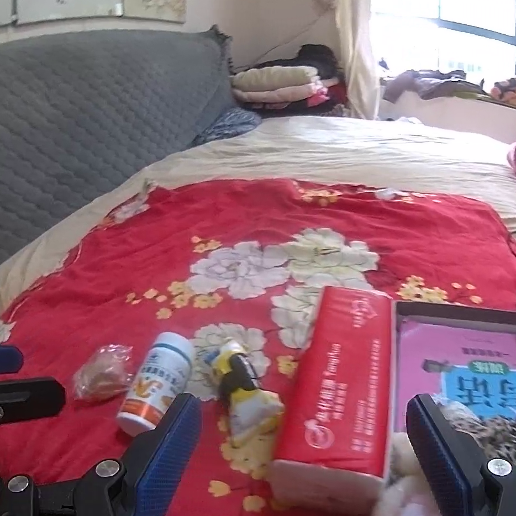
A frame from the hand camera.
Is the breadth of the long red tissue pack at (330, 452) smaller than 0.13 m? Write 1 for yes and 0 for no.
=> 1
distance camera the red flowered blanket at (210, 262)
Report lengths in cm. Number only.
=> 52.6
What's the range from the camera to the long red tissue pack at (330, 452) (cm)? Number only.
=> 19.5
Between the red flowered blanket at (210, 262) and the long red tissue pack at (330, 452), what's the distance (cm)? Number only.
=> 40.4
